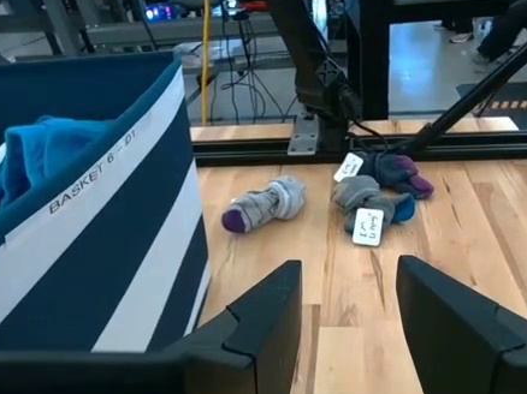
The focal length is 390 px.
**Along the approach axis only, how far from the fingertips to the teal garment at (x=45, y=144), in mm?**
about 188 millimetres

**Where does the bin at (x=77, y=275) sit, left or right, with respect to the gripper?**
left

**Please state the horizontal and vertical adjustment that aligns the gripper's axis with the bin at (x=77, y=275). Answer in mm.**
134 millimetres left and 45 millimetres down

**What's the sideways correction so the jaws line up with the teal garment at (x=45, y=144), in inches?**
8.5 inches left

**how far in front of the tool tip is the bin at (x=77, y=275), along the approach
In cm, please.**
about 7.7 centimetres

